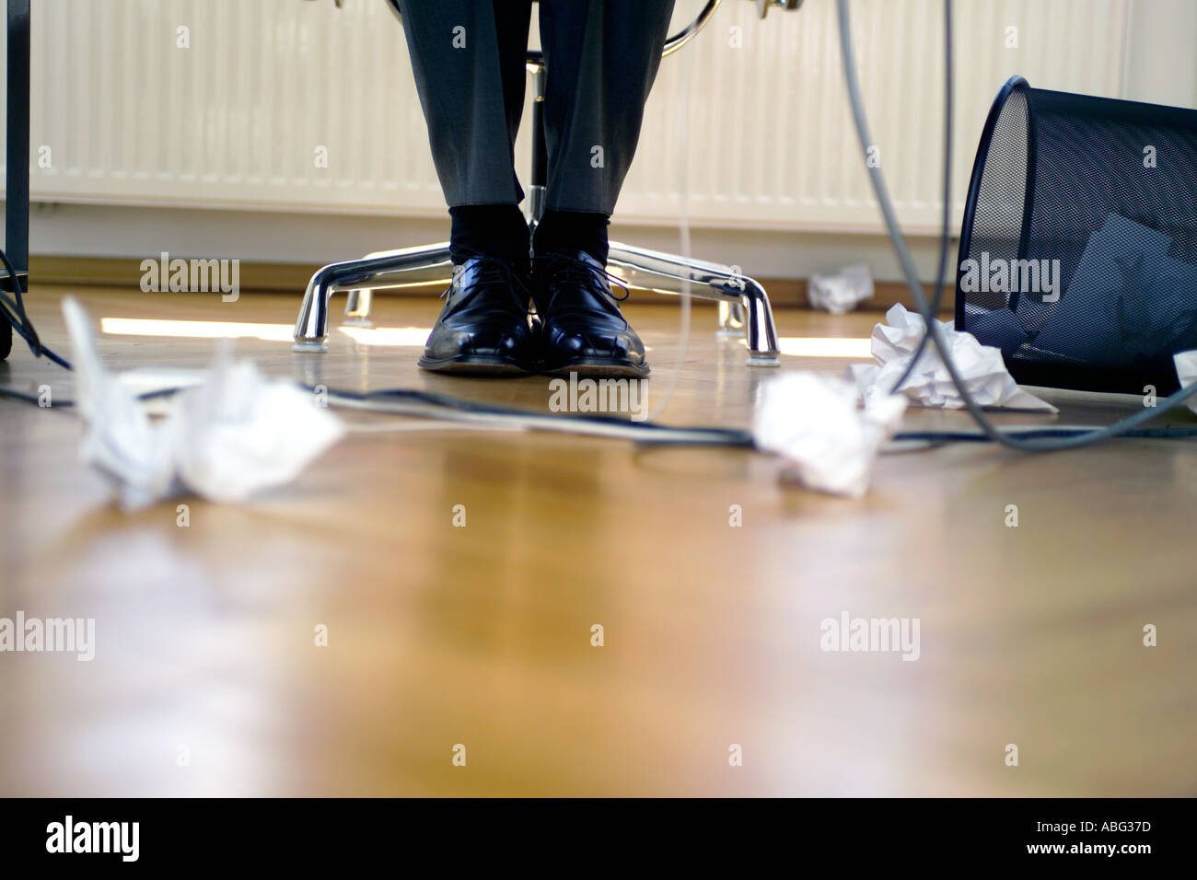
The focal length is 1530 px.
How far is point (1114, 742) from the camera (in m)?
0.69
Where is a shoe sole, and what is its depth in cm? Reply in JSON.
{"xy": [473, 366], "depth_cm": 126.2}
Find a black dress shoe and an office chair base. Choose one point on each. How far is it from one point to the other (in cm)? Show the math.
Black dress shoe: pixel (583, 318), depth ≈ 125.9 cm
Office chair base: pixel (619, 263), depth ≈ 164.3 cm
Difference in the image plane ≈ 9.6 cm
Depth difference = 164.3 - 125.9 = 38.4 cm
Distance = √(difference in the image plane² + depth difference²) = √(9.6² + 38.4²) = 39.6 cm
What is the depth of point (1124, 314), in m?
1.24
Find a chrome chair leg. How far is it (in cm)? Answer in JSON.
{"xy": [709, 286], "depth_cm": 162.3}
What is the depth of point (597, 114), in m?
1.35
